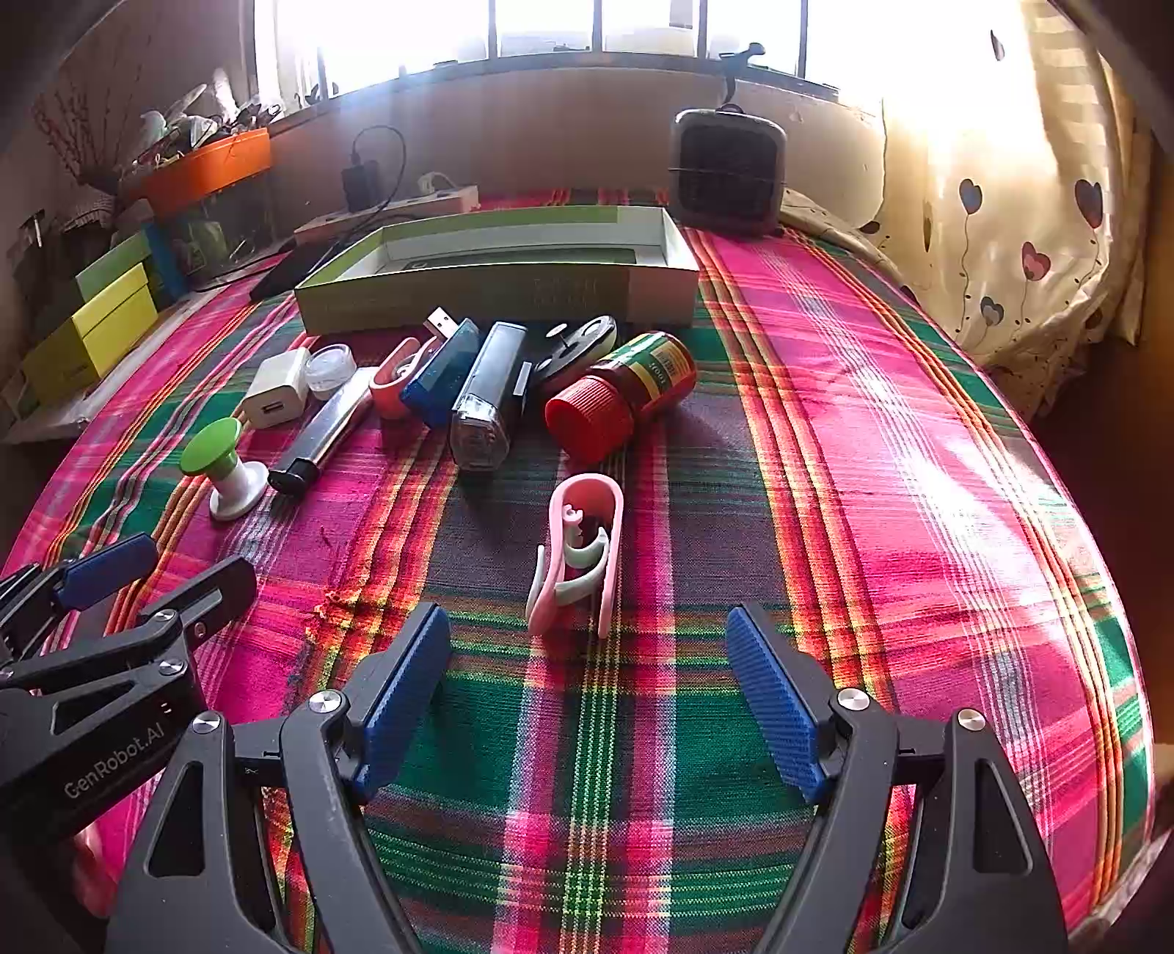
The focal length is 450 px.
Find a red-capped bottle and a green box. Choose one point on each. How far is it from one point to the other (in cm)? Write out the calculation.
Red-capped bottle: at (650, 372), depth ≈ 15.7 cm
Green box: at (515, 279), depth ≈ 22.0 cm
Difference in the image plane ≈ 9.2 cm
Depth difference = 22.0 − 15.7 = 6.3 cm
Distance = √(difference in the image plane² + depth difference²) = √(9.2² + 6.3²) = 11.2 cm
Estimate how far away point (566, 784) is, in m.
0.093
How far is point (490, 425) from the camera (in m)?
0.147
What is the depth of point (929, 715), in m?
0.094
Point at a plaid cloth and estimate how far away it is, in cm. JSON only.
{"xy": [585, 793], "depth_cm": 9.1}
